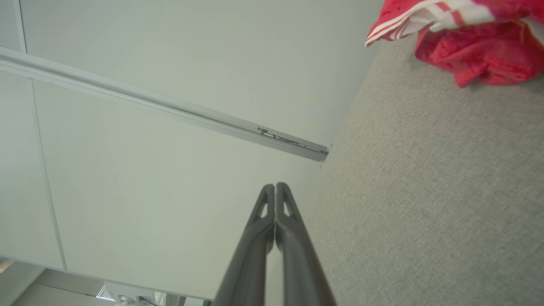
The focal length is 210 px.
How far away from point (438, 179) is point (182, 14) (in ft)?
2.37

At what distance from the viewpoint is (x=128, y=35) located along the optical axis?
611 mm

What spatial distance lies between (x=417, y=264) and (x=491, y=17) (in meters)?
0.17

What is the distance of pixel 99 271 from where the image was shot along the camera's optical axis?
109.4cm

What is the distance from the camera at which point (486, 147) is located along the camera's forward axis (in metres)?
0.14

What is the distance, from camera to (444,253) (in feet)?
0.49

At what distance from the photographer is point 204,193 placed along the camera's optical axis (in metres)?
0.87

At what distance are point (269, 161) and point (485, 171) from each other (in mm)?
684

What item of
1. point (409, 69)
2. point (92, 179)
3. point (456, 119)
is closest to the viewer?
point (456, 119)

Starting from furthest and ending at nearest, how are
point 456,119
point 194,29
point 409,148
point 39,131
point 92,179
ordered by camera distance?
point 92,179 > point 39,131 > point 194,29 > point 409,148 > point 456,119

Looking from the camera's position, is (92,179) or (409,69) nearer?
(409,69)

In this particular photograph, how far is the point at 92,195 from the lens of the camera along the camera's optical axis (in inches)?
34.57

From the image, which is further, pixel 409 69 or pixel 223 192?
pixel 223 192

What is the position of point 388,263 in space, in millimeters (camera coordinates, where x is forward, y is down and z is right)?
(194, 89, 112)

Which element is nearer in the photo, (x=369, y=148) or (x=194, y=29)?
(x=369, y=148)

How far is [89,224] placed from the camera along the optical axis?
0.95m

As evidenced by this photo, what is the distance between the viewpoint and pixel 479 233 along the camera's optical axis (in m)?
0.13

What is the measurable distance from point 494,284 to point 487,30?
0.528 ft

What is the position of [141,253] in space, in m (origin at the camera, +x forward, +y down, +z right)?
(1.030, 0.424, -0.633)

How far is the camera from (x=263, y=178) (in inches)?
32.79

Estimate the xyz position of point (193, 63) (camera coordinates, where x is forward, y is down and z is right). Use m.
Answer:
(0.648, -0.327, -0.235)

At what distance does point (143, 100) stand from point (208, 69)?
0.817ft

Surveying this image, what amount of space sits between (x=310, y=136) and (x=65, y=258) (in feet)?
4.33
